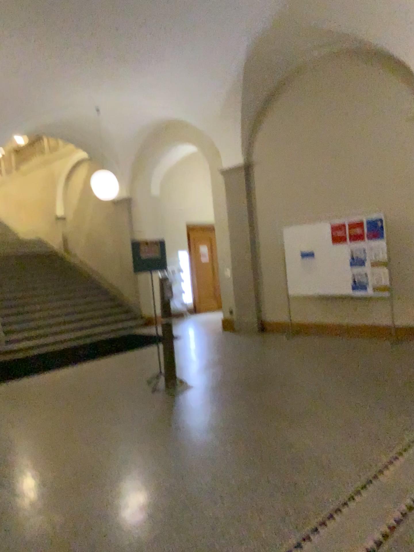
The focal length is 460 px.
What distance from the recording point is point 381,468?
3043mm

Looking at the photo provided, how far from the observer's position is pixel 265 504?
2.69 meters

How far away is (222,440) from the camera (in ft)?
12.1

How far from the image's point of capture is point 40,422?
174 inches

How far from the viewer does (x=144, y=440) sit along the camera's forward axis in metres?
3.82

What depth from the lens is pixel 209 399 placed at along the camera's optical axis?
4.77 meters

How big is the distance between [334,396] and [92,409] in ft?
7.97

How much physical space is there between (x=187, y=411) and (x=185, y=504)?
1669mm

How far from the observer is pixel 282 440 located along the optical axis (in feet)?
11.8

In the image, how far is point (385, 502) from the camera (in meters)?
2.65

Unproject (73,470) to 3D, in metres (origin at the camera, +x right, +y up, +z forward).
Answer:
(-0.97, -1.46, 3.35)

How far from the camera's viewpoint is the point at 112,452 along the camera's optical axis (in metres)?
3.61

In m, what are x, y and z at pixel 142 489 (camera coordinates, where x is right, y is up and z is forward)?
(-0.41, -1.42, 2.99)

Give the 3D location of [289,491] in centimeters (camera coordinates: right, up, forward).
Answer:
(51, -136, 282)
